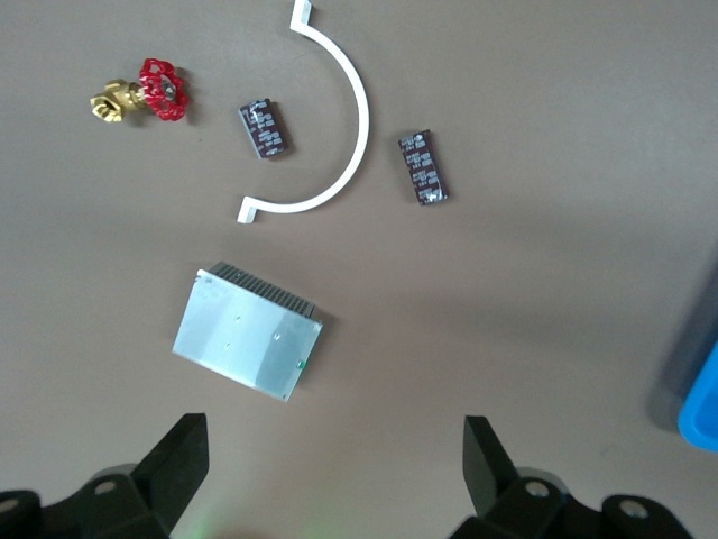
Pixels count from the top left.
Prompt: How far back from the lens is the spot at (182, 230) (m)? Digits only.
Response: 0.443

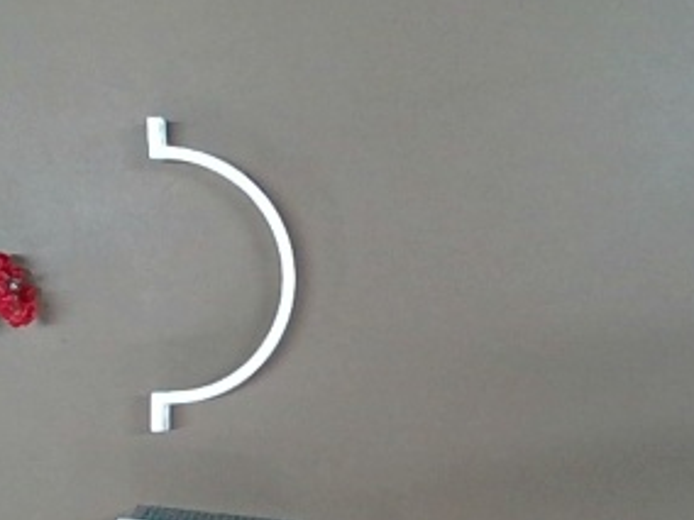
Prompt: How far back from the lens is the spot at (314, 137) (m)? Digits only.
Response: 0.618

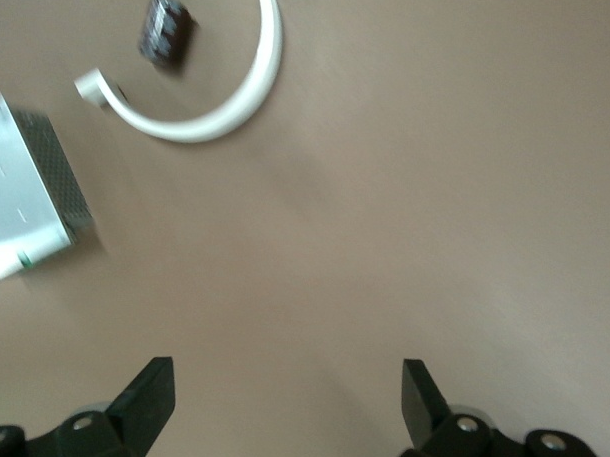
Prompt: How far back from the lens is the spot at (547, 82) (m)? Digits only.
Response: 0.282

